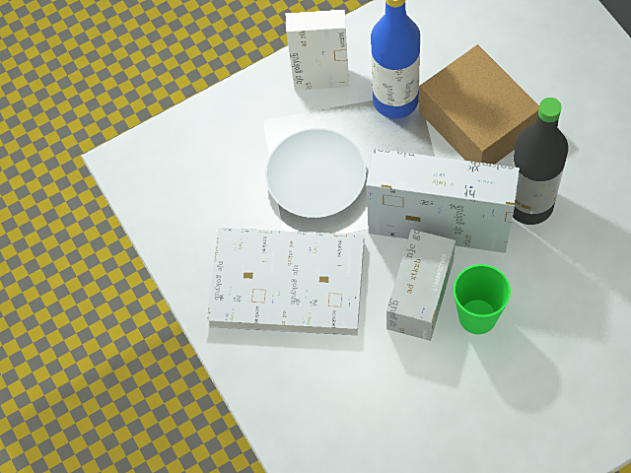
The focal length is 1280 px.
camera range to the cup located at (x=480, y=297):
2.0 meters.
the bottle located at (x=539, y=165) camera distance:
1.8 meters.
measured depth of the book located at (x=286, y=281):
2.0 meters.
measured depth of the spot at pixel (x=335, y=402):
1.9 meters.
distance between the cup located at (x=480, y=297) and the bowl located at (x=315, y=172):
0.3 meters.
